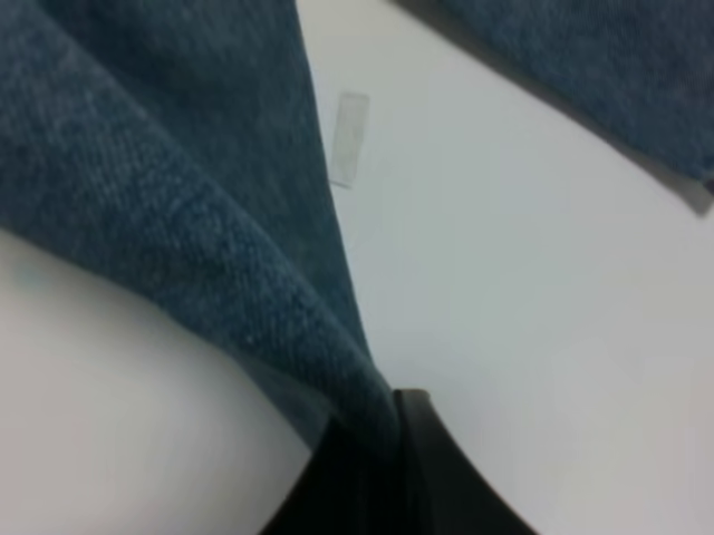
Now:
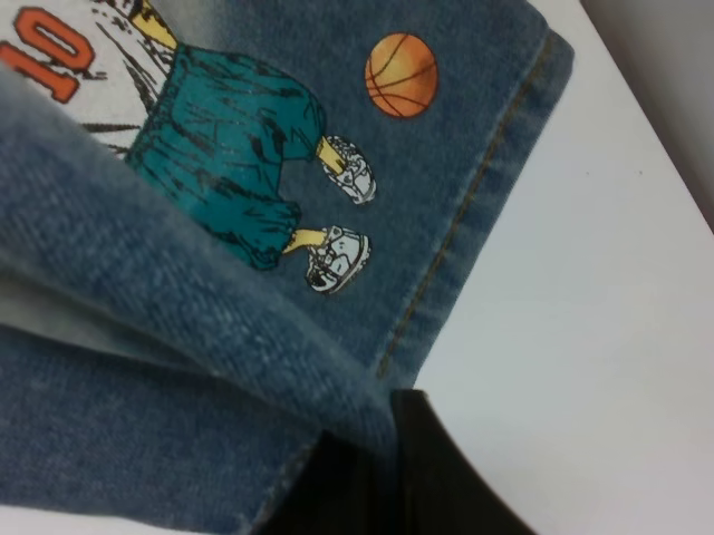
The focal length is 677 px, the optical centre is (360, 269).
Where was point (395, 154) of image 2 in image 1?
out of view
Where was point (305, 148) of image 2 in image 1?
out of view
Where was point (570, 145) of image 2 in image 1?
out of view
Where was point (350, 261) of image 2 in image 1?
out of view
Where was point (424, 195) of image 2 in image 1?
out of view
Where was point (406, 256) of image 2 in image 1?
out of view
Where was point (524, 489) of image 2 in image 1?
out of view
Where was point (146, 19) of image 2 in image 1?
out of view
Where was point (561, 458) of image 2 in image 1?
out of view
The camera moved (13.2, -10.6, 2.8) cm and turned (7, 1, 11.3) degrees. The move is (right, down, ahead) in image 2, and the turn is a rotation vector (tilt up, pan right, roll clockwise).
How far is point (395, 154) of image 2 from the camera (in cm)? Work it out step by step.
Same point in image 1: out of view, so can't triangulate
Estimated depth ≈ 24.6 cm
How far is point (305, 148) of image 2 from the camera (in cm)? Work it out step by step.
Same point in image 1: out of view, so can't triangulate
Estimated depth ≈ 23.2 cm
